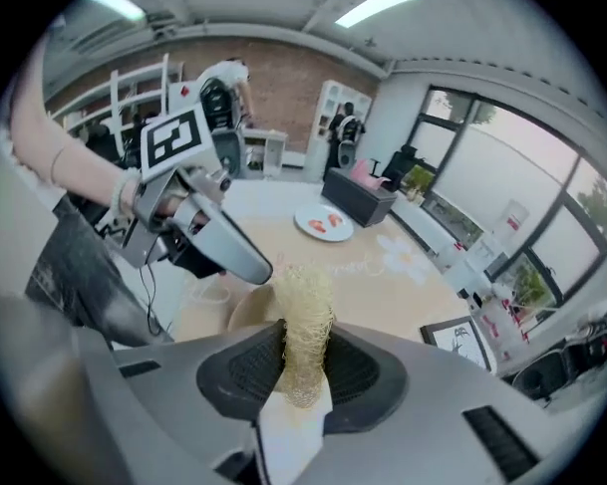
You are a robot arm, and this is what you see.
Operator: Does the surface at x=328, y=222 or the surface at x=298, y=159 sit farther from the camera?
Robot: I think the surface at x=298, y=159.
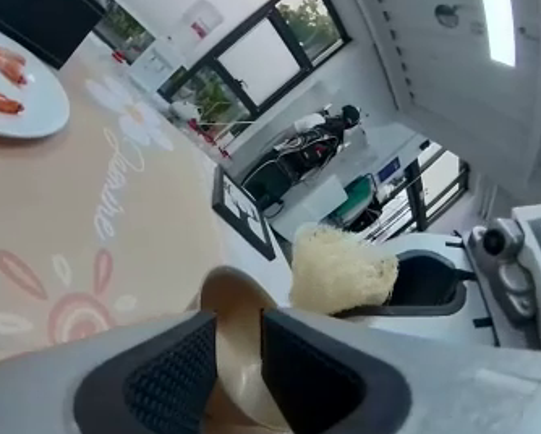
Operator: Does the surface at x=59, y=148 or the scrubber at x=340, y=269 sit farther from the camera?
Robot: I think the surface at x=59, y=148.
